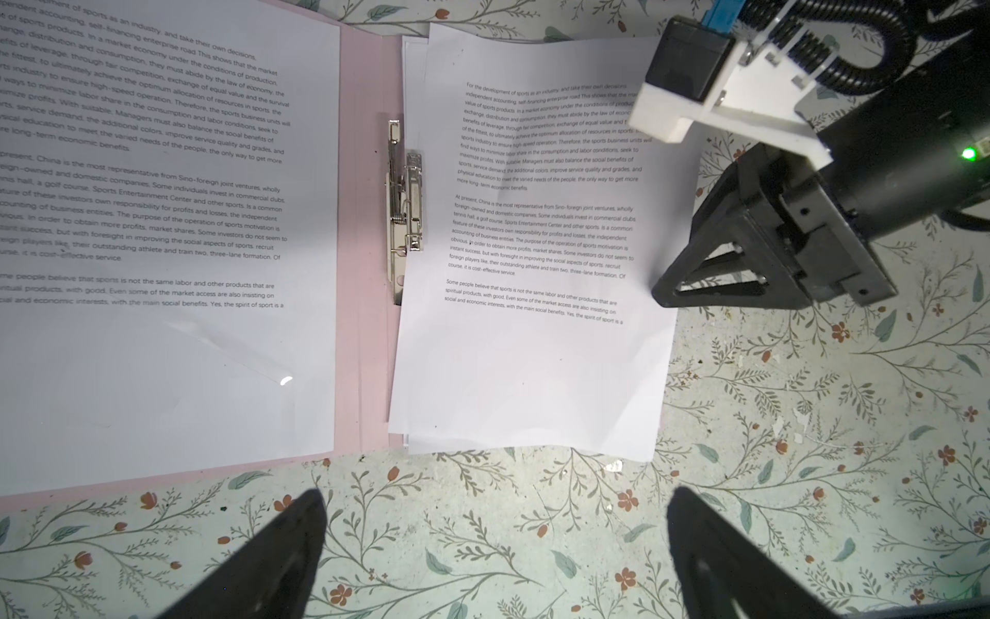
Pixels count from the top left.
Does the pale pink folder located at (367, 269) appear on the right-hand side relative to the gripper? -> No
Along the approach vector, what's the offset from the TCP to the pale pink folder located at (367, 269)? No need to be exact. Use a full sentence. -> Along the tool axis, the pale pink folder located at (367, 269) sits beyond the tool tip by 0.20 m.
